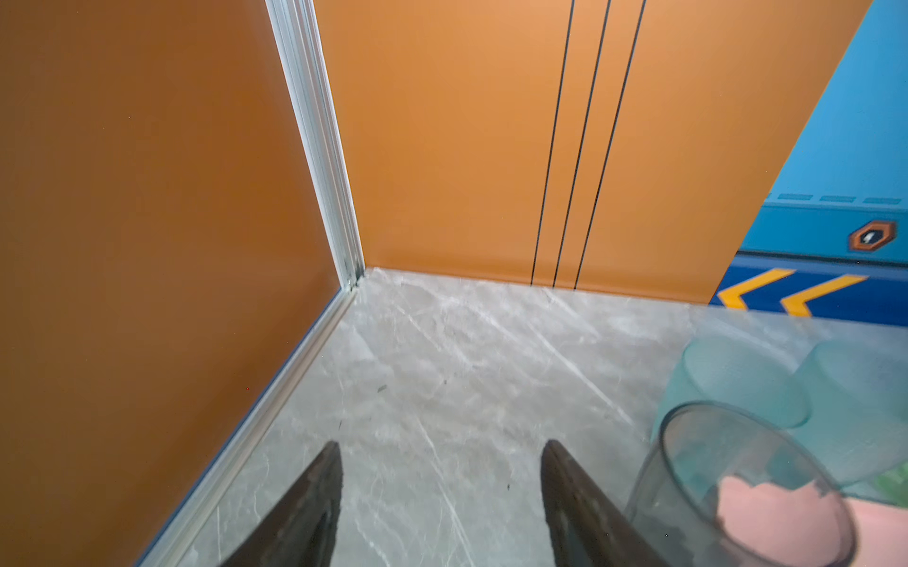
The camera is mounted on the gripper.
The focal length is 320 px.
How far off is the pale blue tumbler at (723, 373) from the hand's fingertips in mm? Return JSON. Answer: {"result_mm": 277}
